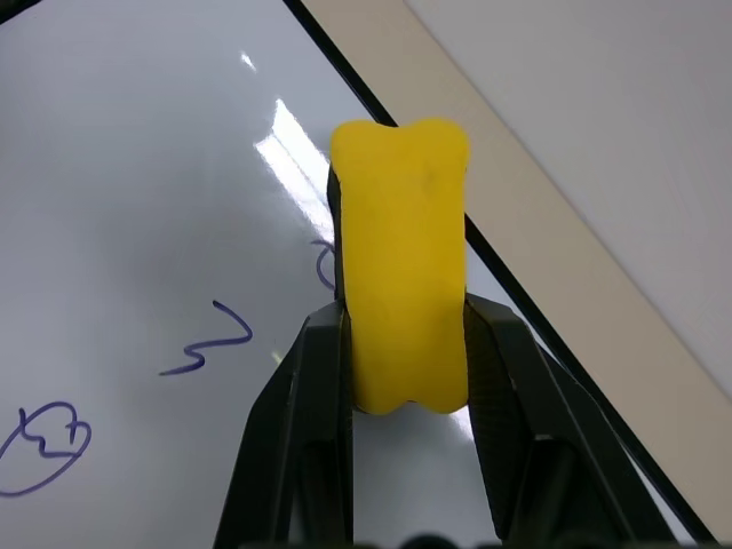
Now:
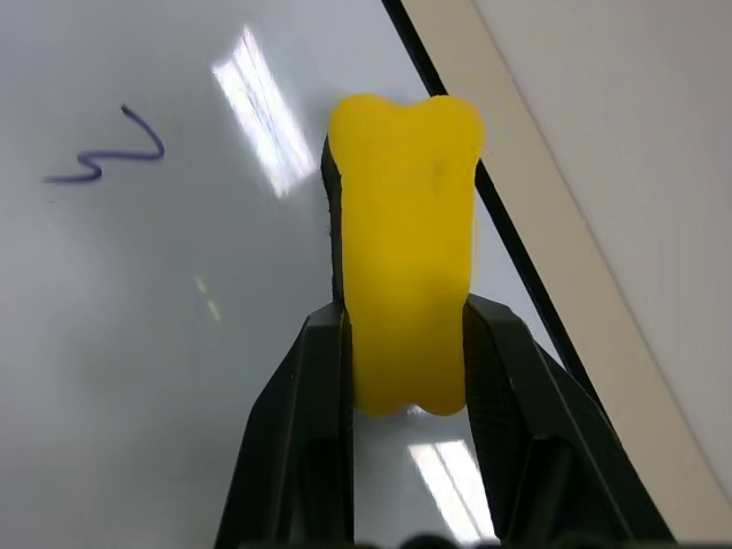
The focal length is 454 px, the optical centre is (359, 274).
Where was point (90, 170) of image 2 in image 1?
[195, 360]
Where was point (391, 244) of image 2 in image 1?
moved
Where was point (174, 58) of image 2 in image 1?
[250, 255]
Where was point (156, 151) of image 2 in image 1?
[245, 334]
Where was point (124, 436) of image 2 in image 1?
out of view
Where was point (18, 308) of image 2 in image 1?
[149, 488]
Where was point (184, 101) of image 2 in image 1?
[263, 288]
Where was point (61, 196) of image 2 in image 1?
[174, 385]
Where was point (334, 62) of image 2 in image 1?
hidden
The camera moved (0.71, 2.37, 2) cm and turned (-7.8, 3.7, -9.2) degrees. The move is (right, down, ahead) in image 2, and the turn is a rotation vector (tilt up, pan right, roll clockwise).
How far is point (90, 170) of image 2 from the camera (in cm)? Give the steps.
Same point in image 1: (195, 360)
Lens distortion: small
Without the rotation = (195, 360) rotated by (7.8, -3.7, 9.2) degrees = (156, 269)
Disparity in y = 269 − 170 = 99 px
Pixels from centre = 269 − 274 = -5 px
Depth = (focal length × move down − pixels from centre × move ahead) / disparity = (454 × 2.37 − (-5) × 2) / 99 = (1075.98 − (-10)) / 99 = 1085.98 / 99 = 11.0 cm
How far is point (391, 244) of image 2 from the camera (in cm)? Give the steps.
Same point in image 1: it moved, so can't triangulate
Depth by eye ≈ 9.3 cm
